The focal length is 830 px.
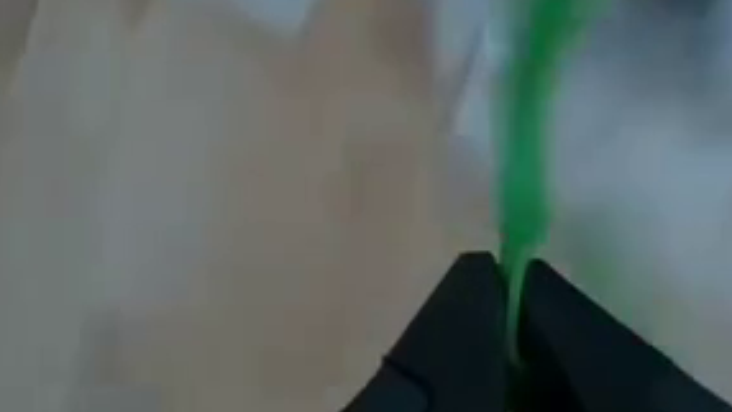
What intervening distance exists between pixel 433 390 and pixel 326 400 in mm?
230

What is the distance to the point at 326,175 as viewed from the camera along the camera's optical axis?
1.111 feet

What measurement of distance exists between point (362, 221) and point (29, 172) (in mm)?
123

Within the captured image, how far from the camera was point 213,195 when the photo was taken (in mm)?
319

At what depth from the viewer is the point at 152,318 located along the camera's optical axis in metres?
0.29

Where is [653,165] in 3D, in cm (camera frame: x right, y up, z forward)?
(14.1, 2.0, 39.9)

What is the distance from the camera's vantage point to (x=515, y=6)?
0.43 meters

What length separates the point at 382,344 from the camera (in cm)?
31.0

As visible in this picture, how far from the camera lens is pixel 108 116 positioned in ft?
1.06

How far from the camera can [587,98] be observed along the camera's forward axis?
40.8cm

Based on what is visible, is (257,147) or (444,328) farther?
(257,147)

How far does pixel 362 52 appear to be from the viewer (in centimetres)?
37.7

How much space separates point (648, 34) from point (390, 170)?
0.19 metres

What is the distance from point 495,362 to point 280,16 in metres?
0.32

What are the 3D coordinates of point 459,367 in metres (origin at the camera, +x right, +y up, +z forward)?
(0.008, -0.014, 0.075)

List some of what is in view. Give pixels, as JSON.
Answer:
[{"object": "green rubber band", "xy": [541, 75]}]

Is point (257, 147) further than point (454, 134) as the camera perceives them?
No

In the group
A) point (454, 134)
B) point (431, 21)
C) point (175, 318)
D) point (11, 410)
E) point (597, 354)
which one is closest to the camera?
point (597, 354)
